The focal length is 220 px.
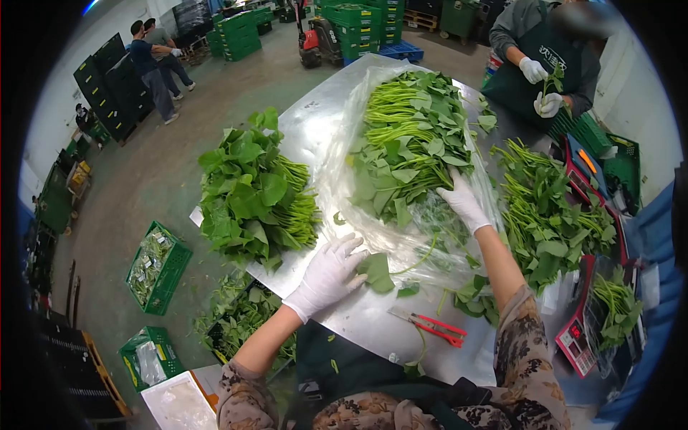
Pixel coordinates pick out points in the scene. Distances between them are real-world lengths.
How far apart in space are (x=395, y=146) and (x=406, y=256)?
0.238 metres

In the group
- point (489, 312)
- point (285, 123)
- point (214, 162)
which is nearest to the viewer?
point (214, 162)

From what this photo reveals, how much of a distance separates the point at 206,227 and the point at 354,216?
31.7 cm

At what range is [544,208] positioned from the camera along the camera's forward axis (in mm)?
451

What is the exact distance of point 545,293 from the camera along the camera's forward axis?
39.4 cm

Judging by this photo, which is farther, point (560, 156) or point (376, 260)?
point (560, 156)

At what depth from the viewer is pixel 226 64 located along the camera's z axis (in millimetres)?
2199

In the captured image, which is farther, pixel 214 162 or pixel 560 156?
pixel 560 156

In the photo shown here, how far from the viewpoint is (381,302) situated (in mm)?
422

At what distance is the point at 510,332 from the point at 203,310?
1469 millimetres

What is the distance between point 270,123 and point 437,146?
1.311 feet

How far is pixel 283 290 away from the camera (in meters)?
0.435

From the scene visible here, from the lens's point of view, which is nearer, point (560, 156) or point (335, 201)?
point (335, 201)

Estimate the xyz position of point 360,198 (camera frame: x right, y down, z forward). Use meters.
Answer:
(0.014, -0.041, 0.491)

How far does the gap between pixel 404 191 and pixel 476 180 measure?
23.6 cm

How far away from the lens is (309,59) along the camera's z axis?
6.283ft

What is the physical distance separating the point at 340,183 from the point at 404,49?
2326 millimetres

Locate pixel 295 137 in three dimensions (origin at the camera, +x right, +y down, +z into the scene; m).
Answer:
(-0.184, -0.244, 0.637)

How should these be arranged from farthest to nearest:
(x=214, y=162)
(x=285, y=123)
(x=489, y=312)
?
1. (x=285, y=123)
2. (x=489, y=312)
3. (x=214, y=162)

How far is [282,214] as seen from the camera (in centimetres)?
44.7

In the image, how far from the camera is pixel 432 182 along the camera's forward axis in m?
0.505

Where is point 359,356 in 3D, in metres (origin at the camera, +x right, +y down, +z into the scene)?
(0.010, 0.288, 0.388)

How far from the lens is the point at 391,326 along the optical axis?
39.6cm
